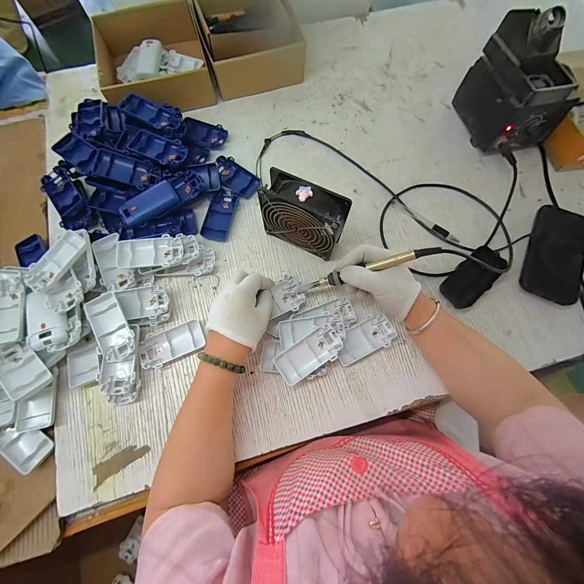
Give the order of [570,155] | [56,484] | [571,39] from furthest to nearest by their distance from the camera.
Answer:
[571,39] → [570,155] → [56,484]

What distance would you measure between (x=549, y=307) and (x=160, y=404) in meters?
0.61

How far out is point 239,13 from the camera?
0.55 m

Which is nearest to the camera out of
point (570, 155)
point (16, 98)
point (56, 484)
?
point (56, 484)

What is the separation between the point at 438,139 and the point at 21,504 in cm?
86.2

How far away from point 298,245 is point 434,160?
30.5cm

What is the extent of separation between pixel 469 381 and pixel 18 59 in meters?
1.22

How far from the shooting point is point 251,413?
39.0 cm

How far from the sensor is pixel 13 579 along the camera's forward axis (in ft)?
1.71

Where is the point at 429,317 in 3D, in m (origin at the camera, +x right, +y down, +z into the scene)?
(0.187, 0.035, 0.371)

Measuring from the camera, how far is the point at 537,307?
1.387 feet

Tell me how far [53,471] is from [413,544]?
451mm

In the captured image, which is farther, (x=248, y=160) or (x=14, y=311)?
(x=248, y=160)

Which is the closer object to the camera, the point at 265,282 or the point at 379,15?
the point at 265,282

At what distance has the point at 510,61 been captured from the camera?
41.6 centimetres

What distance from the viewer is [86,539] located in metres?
0.67

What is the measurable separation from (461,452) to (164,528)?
0.33m

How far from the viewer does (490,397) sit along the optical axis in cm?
33.7

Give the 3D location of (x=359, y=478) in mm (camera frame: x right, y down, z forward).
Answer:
(71, 197, 288)

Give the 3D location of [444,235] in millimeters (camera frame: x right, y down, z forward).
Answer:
(254, -94, 456)

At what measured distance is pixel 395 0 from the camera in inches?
66.97

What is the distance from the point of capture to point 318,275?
44.5 cm

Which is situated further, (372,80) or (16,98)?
(16,98)
